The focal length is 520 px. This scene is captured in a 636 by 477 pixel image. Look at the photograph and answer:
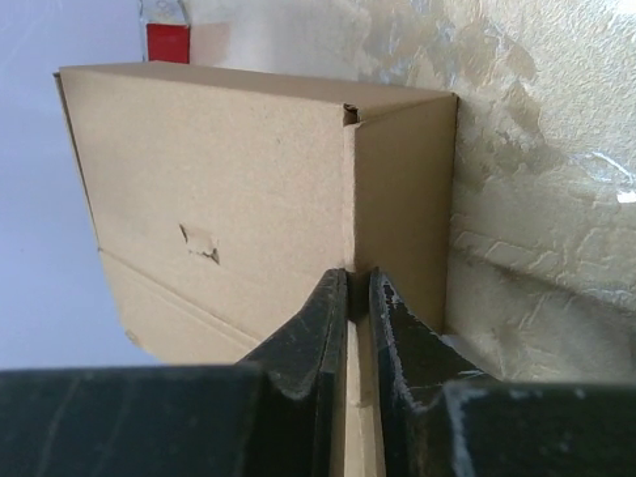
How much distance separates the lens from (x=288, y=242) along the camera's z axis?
6.26 inches

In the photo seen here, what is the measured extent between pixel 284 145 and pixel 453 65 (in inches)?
2.31

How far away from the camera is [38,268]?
0.704m

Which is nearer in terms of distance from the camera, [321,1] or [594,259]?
[594,259]

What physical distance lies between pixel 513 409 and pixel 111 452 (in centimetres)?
2.5

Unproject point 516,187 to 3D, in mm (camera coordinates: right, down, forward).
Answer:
(56, -14, 140)

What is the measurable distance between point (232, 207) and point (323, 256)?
42mm

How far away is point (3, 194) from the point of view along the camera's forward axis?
2.197 feet

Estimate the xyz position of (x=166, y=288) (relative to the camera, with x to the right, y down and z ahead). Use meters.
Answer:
(-0.066, 0.022, 0.234)

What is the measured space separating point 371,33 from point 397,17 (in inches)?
0.81

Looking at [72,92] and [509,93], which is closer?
[509,93]

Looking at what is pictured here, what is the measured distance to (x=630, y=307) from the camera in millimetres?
113

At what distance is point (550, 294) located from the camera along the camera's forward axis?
137 millimetres

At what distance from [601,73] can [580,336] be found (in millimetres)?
66

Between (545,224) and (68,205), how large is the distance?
2.246 ft

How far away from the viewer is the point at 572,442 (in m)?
0.030

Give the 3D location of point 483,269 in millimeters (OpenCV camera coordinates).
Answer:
(53, 10, 161)

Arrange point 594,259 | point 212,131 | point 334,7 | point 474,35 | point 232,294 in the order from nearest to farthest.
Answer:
point 594,259
point 474,35
point 212,131
point 232,294
point 334,7

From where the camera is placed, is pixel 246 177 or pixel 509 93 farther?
pixel 246 177

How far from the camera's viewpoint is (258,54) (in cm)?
33.2

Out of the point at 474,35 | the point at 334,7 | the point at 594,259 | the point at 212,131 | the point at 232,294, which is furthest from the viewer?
the point at 334,7

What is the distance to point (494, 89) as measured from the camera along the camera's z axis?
14.0 cm

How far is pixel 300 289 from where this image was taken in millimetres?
162
